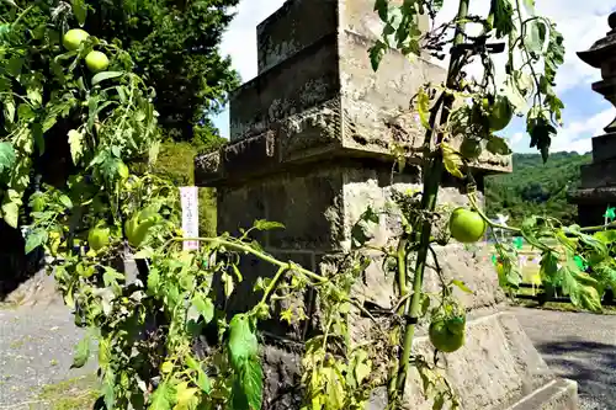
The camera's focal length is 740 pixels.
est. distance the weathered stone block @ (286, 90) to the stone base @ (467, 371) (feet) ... 5.9
